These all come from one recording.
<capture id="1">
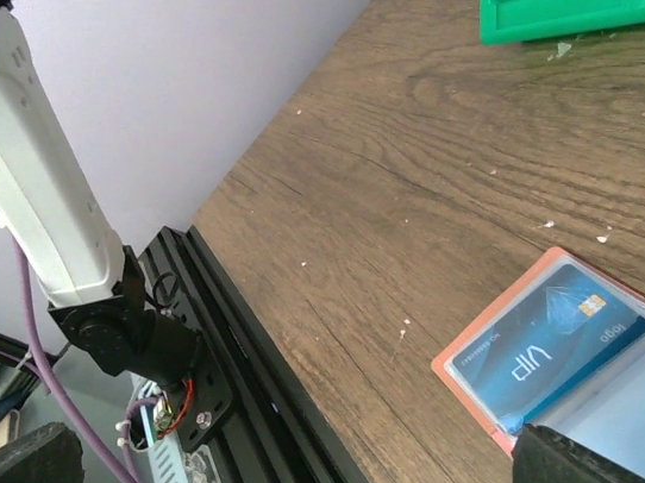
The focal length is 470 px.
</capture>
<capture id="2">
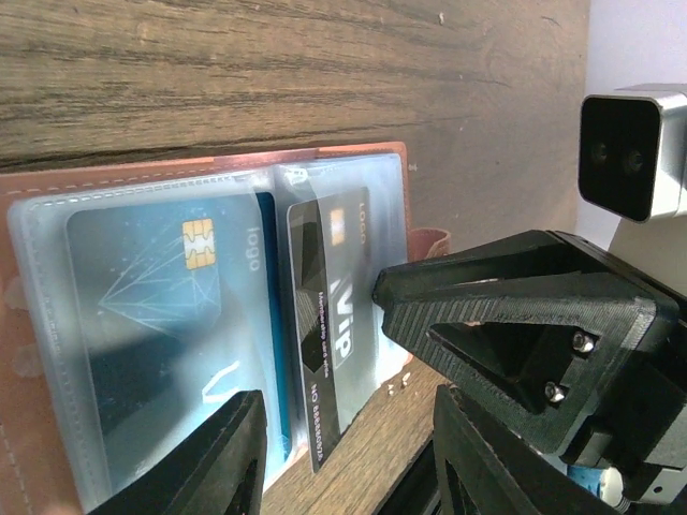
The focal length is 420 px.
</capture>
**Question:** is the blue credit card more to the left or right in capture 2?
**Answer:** left

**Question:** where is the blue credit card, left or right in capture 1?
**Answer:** right

